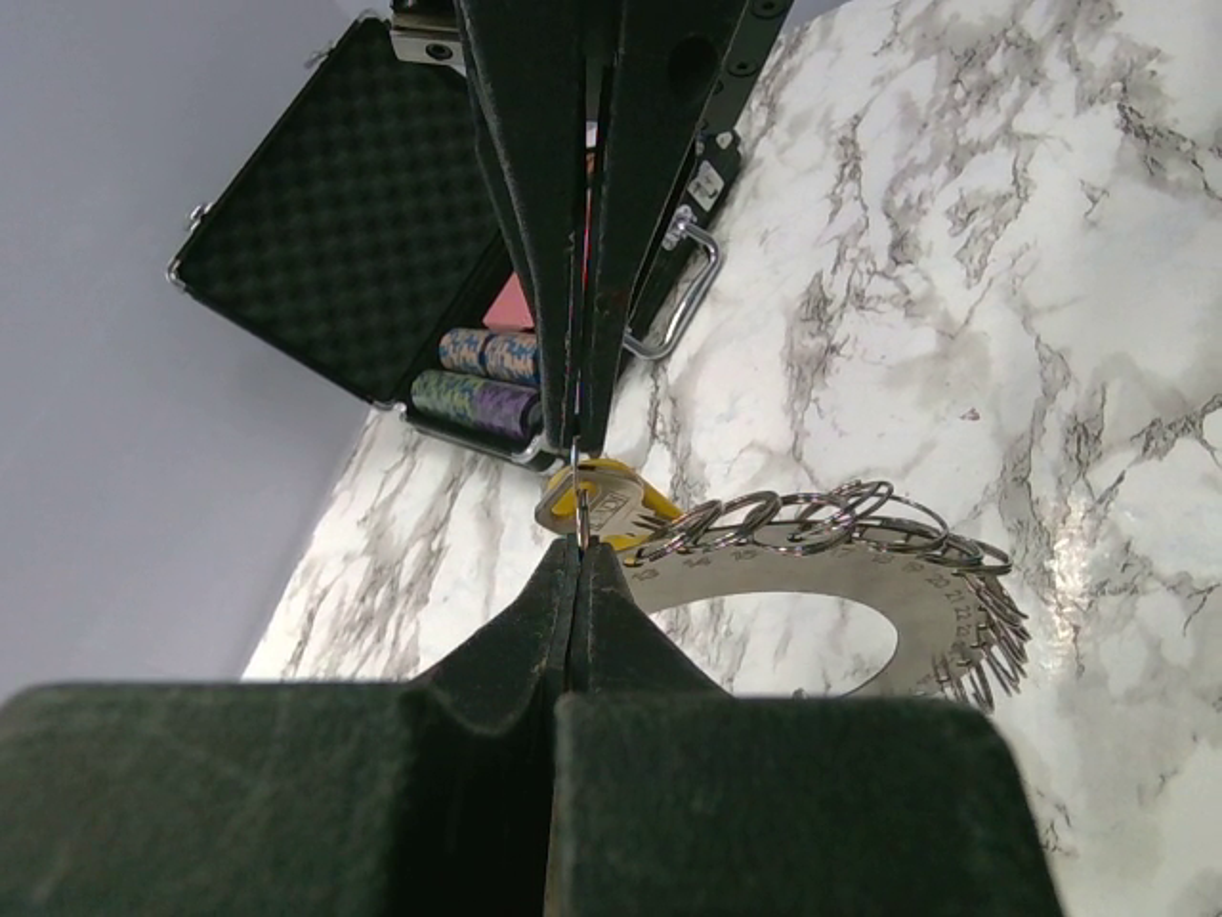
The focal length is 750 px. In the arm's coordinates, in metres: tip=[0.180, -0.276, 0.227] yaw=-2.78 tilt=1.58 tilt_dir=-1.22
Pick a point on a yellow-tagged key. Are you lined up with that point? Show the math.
Yellow-tagged key: pixel (631, 507)
Where the gripper would land if lowered straight down: (950, 810)
Offset right in the picture ≈ 0.009 m (measured parallel to the ground, though from here the point appears left of the landing spot)
Offset up in the picture ≈ 0.012 m
Picture right, in the arm's axes = (cos(yaw), sin(yaw)) = (cos(-2.78), sin(-2.78)) = (-0.935, -0.354)
Picture up, in the arm's axes = (-sin(yaw), cos(yaw)) = (0.354, -0.935)
Move = offset right * picture right + offset up * picture up = 0.009 * (-0.935, -0.354) + 0.012 * (0.354, -0.935) = (-0.004, -0.014) m
New position = tip + move = (0.180, -0.276) + (-0.004, -0.014) = (0.176, -0.290) m
Length of the move = sqrt((-0.004)^2 + (-0.014)^2) = 0.015 m
Lined up (within 0.02 m)? 0.015 < 0.02, so yes
